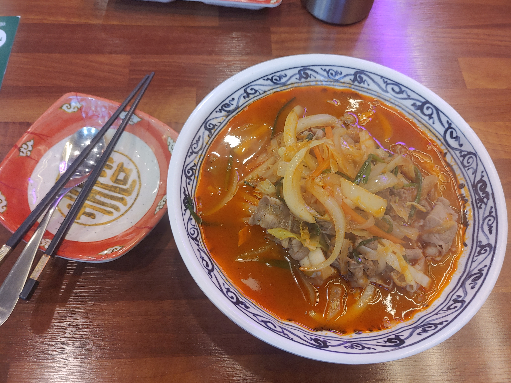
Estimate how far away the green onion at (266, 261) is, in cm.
28.1
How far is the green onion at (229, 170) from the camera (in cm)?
31.3
